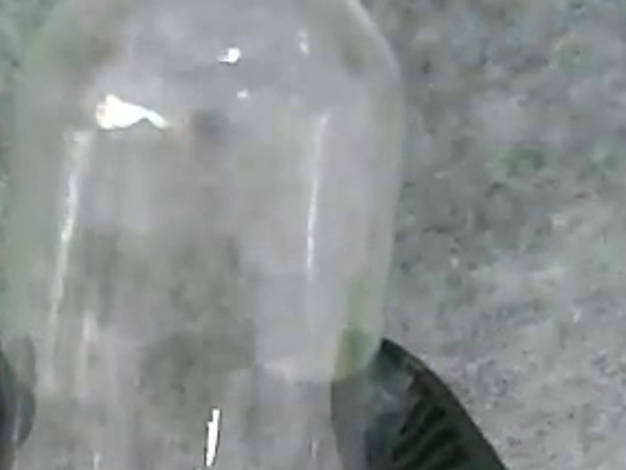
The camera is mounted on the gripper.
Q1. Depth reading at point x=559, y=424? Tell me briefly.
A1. From the lens, point x=559, y=424 is about 166 mm away.

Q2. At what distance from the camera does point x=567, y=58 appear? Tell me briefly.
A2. Point x=567, y=58 lies at roughly 151 mm from the camera.

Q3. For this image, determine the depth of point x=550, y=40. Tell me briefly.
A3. In this image, the depth of point x=550, y=40 is roughly 150 mm.

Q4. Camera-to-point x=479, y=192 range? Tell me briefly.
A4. The distance between the lens and point x=479, y=192 is 153 mm.

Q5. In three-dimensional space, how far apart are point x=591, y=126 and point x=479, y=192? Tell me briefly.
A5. The distance of point x=591, y=126 from point x=479, y=192 is about 20 mm.

